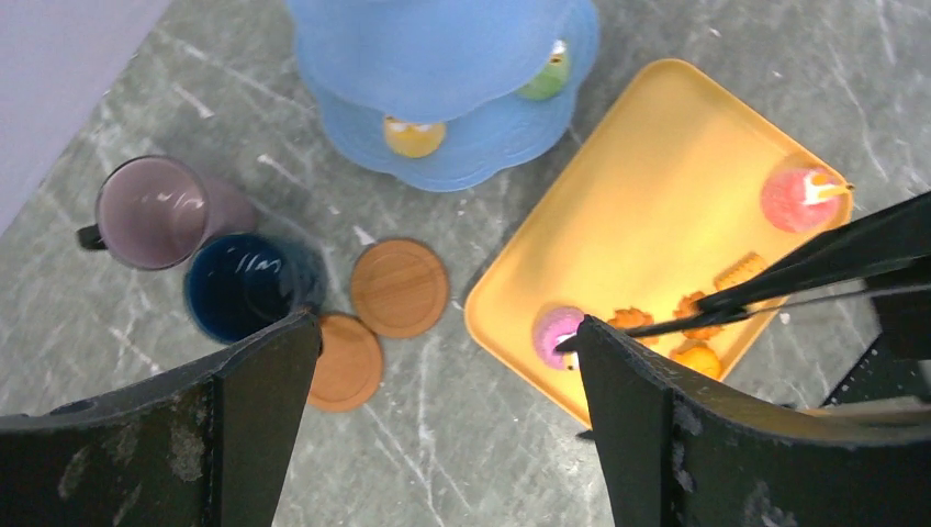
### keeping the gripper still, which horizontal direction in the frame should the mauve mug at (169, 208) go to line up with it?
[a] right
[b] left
[a]

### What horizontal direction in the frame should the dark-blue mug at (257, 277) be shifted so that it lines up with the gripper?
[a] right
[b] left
[a]

